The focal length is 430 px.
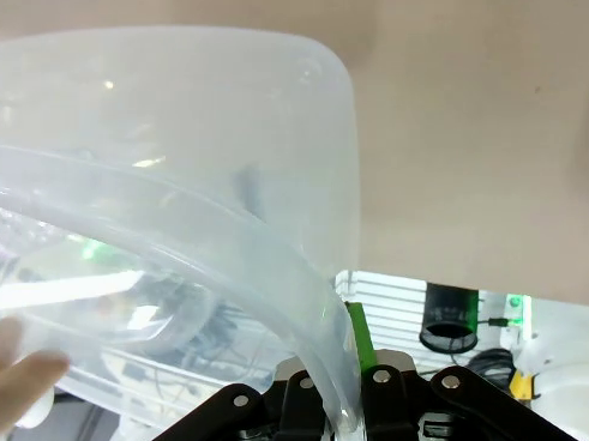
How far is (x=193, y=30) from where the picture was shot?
27.4 cm

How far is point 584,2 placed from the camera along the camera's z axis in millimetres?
189

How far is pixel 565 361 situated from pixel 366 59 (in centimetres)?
41.3

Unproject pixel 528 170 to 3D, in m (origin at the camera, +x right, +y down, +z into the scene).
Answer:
(0.168, -0.037, 0.283)

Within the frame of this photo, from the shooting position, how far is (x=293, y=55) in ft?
0.880

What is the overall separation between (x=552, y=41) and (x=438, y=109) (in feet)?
0.296

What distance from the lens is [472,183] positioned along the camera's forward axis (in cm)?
30.8

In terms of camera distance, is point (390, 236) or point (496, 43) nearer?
point (496, 43)

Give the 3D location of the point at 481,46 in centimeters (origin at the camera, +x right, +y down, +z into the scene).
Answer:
(11.2, -10.7, 23.4)

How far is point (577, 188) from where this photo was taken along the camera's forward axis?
0.277 metres

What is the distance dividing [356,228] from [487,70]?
17.6 cm

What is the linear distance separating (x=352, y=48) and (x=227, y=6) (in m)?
0.088

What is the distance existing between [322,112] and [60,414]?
323.0 centimetres

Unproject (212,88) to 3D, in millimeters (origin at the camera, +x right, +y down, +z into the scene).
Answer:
(-55, -88, 279)

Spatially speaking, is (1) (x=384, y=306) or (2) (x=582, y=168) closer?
(2) (x=582, y=168)

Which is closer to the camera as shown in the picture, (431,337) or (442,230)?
(442,230)

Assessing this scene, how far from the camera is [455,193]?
0.319 meters

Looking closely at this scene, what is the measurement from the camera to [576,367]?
0.409 m

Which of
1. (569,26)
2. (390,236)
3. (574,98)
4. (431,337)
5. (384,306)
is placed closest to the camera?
(569,26)

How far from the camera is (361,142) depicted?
31.0 cm

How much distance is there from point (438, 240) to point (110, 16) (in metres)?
0.323

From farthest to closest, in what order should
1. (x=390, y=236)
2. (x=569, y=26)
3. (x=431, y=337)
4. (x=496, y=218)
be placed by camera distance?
(x=431, y=337) → (x=390, y=236) → (x=496, y=218) → (x=569, y=26)

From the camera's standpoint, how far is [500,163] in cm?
28.7
